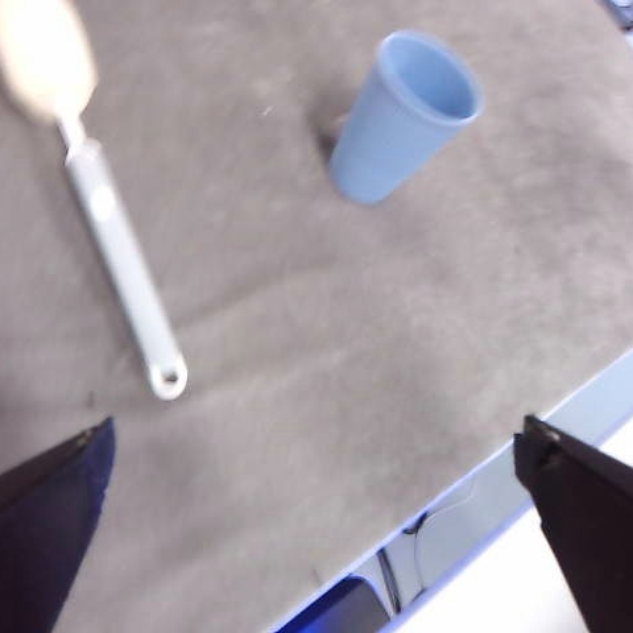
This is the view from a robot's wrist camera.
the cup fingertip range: 320 millimeters.
